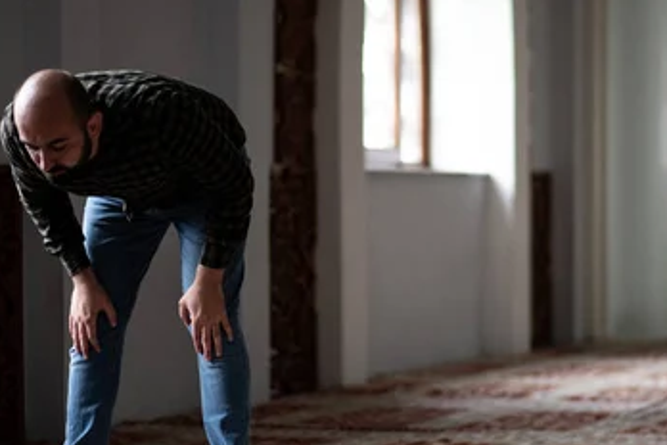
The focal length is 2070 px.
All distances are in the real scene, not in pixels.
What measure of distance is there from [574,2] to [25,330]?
17.7 feet

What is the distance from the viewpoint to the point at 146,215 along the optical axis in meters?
4.74

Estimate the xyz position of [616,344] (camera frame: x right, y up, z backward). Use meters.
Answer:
(1.57, -0.67, -11.40)

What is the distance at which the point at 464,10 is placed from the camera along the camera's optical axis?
34.4 ft

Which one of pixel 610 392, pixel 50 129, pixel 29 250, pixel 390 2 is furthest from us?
pixel 390 2

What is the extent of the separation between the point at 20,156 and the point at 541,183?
275 inches

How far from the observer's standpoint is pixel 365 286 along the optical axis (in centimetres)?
889

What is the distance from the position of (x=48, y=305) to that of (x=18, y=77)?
744 mm

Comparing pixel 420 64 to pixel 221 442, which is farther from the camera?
pixel 420 64

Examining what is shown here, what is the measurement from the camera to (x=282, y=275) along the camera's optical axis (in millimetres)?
8440

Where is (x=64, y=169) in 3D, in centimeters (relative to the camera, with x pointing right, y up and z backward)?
(-57, 11, -438)

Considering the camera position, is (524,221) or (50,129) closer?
(50,129)

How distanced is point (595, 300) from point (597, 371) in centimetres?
219

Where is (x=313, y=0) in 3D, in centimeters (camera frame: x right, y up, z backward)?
(-8, 91, -850)

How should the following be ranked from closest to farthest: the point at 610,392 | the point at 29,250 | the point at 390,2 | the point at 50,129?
the point at 50,129 < the point at 29,250 < the point at 610,392 < the point at 390,2

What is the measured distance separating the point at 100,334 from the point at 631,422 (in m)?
2.90

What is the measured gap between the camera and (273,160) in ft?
26.9

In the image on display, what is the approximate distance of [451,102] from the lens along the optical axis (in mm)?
10609

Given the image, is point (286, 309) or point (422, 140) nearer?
point (286, 309)

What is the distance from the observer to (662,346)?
11177 mm

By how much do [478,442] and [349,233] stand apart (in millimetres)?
2239

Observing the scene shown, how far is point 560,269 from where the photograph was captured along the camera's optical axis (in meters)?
11.5

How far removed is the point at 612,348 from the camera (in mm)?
11077
